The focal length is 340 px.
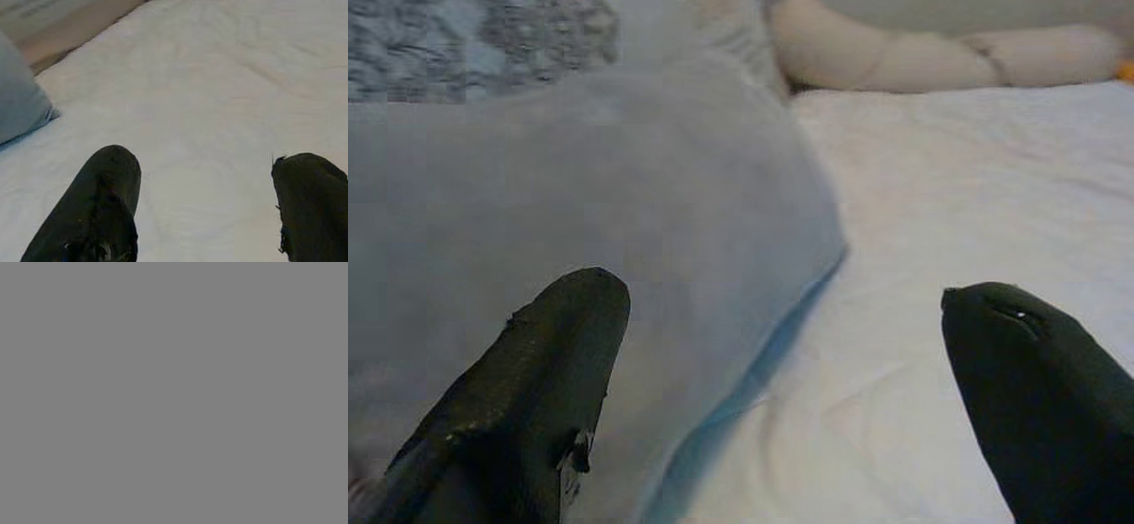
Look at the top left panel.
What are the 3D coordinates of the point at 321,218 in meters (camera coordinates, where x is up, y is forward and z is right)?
(-0.018, 0.071, 0.031)

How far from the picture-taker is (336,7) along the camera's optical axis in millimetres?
817

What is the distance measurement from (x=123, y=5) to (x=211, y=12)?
0.874ft

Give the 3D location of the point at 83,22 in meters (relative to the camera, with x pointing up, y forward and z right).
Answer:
(0.263, 0.841, -0.219)

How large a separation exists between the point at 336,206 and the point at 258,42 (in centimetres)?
68.0

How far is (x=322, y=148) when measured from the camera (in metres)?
0.408

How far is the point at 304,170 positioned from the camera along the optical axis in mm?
87

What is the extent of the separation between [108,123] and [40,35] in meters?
0.325

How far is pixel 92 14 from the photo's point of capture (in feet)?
2.866

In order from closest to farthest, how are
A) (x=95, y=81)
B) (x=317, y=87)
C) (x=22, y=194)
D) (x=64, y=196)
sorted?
(x=64, y=196)
(x=22, y=194)
(x=317, y=87)
(x=95, y=81)

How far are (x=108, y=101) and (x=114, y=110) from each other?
35mm

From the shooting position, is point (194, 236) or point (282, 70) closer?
point (194, 236)

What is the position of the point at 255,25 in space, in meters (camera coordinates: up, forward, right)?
(0.244, 0.792, 0.188)

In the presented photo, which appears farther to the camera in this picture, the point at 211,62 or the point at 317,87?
the point at 211,62

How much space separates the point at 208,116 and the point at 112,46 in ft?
1.311

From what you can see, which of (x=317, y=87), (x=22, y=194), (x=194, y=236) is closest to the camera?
(x=194, y=236)

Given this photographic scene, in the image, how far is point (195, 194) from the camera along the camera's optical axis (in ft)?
1.219

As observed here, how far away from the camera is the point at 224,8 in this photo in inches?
36.18

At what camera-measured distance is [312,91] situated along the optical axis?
519 millimetres

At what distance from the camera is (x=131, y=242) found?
0.084 meters

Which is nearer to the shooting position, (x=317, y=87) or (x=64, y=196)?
(x=64, y=196)

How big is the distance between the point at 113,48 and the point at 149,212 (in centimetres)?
52.4

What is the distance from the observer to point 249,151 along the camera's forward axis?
42.1cm
